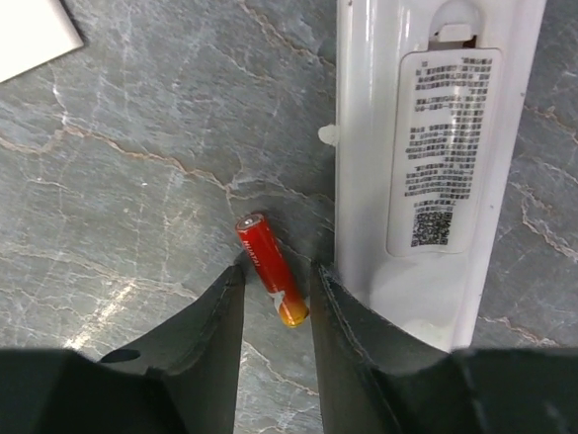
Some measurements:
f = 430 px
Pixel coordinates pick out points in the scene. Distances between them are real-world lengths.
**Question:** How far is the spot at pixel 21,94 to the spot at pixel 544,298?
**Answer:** Around 19.3 centimetres, point to point.

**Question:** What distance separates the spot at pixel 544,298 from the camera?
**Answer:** 16.5 centimetres.

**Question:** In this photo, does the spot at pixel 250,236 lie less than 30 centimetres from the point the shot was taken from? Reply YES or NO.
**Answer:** YES

